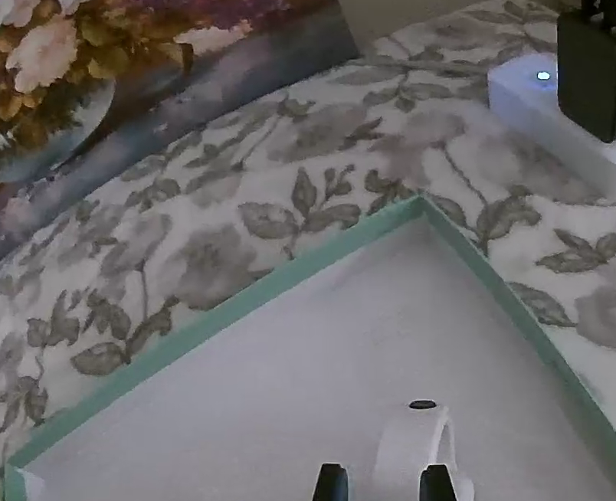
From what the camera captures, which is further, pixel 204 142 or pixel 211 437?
pixel 204 142

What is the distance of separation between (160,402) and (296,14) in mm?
314

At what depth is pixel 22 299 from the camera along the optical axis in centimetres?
37.8

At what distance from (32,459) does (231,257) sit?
0.178 meters

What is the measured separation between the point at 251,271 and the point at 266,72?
0.206 m

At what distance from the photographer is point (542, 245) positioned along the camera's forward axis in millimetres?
215

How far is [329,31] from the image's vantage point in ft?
1.236

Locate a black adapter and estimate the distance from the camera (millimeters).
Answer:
(589,113), 207 millimeters

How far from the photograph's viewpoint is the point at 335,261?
23.1 cm

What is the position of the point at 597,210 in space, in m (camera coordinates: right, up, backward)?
(0.150, 0.028, -0.216)

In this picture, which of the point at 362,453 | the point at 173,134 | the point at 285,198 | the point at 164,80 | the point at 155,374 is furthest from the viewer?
the point at 173,134

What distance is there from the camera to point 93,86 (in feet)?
1.224

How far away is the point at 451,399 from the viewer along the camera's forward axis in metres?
0.181

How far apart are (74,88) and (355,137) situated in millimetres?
257

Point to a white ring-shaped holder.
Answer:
[415, 450]

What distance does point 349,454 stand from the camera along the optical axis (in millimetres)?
183

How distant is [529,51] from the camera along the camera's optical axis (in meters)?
0.327

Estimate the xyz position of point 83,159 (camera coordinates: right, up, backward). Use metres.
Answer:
(-0.215, 0.095, -0.412)

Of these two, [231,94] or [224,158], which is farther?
[231,94]
